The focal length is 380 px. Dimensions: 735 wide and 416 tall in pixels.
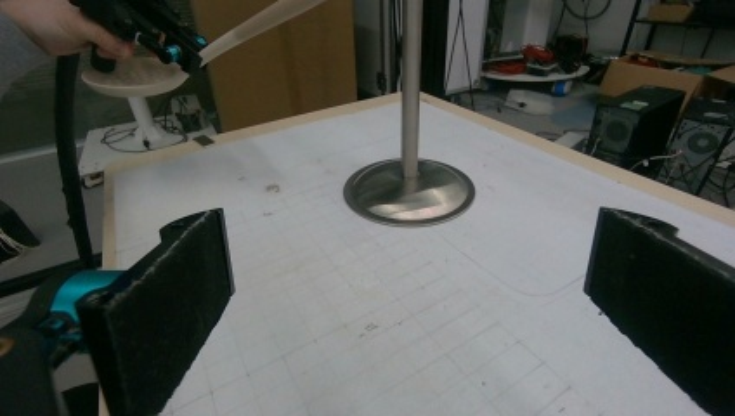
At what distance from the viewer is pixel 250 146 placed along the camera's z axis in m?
0.561

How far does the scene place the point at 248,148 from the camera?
553 millimetres

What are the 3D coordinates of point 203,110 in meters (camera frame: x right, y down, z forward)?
(-0.964, -0.585, 2.223)

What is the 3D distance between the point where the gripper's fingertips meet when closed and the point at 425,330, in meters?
0.174

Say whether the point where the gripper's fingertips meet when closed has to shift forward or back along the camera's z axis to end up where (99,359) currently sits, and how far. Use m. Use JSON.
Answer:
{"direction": "back", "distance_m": 0.059}

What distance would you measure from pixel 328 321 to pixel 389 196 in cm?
17.0

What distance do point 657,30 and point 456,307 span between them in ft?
11.591

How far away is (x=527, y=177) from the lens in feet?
1.442

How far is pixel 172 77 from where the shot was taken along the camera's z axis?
1.332 ft

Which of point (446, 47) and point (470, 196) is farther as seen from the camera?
point (446, 47)

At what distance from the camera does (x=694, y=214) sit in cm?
36.8

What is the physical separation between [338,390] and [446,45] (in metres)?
1.454

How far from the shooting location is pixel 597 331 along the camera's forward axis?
10.05 inches

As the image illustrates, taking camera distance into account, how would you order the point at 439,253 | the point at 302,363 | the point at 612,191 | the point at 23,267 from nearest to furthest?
the point at 302,363 → the point at 439,253 → the point at 612,191 → the point at 23,267

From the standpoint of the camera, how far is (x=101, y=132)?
7.679 feet

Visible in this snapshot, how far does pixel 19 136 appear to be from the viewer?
2.191 meters

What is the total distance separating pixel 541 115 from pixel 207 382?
2.623 m

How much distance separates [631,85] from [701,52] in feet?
2.883

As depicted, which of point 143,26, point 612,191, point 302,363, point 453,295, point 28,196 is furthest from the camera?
point 28,196

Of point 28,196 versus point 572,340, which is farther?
point 28,196

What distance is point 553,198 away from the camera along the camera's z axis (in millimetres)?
399

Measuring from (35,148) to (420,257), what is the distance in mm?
2827

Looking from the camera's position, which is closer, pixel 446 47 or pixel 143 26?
pixel 143 26

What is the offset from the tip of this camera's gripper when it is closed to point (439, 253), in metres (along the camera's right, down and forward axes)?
(0.055, 0.032, 0.220)

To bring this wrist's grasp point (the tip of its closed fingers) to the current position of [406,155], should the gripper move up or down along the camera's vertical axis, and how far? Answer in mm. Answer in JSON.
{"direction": "up", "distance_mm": 66}

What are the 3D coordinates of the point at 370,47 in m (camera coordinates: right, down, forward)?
(0.024, -1.035, 2.412)

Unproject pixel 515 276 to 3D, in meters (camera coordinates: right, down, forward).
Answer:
(0.121, 0.055, 0.304)
